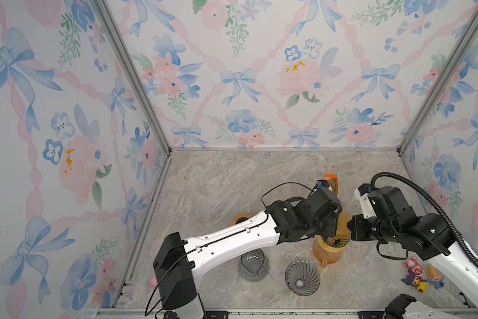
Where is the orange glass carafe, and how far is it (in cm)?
(325, 254), 83.4 cm
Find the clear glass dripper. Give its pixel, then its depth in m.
(303, 278), 0.823 m
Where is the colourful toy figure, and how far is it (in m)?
(413, 278), 0.823 m
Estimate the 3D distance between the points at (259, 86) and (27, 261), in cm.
88.7
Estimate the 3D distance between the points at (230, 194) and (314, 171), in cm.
40.8
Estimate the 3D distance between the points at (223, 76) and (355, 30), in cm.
51.9
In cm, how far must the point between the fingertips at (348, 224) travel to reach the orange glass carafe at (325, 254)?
16.4
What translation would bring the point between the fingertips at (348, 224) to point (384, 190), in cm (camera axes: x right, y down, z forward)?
2.6, -11.4, -17.2
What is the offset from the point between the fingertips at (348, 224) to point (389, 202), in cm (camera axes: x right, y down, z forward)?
2.0, -9.0, -21.0
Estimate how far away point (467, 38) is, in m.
0.850
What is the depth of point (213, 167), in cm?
117.7
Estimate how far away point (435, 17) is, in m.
0.829
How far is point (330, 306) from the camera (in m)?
0.796
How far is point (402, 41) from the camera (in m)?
0.894
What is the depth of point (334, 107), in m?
1.110
